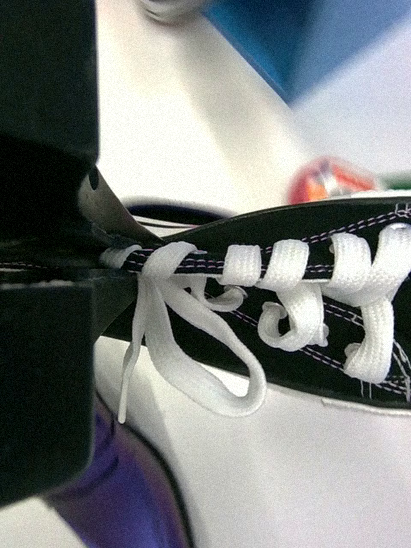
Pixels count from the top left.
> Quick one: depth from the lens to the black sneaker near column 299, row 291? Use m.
0.118 m.
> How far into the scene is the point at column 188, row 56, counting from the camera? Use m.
Roughly 0.414 m from the viewpoint.
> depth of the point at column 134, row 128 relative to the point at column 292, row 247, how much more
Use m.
Something like 0.289 m.
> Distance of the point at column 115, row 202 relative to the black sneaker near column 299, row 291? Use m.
Roughly 0.068 m.
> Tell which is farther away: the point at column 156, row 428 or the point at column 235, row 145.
The more distant is the point at column 235, row 145.
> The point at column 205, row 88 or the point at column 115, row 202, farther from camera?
The point at column 205, row 88 is deeper.
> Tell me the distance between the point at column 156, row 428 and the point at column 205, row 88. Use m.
Straight line: 0.386 m.
